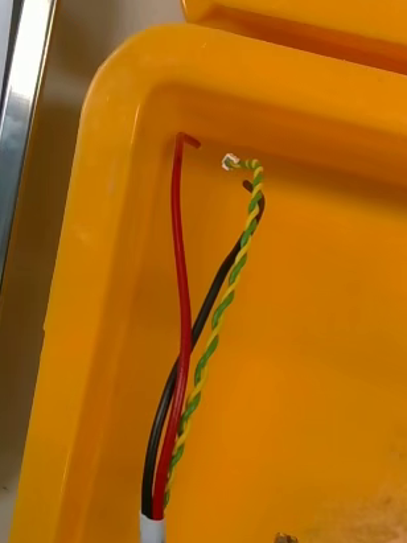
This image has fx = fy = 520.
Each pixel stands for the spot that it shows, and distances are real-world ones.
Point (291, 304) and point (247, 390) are 4.2 centimeters apart.
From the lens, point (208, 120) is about 18.5 centimeters away.
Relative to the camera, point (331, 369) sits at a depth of 22.7 centimeters.
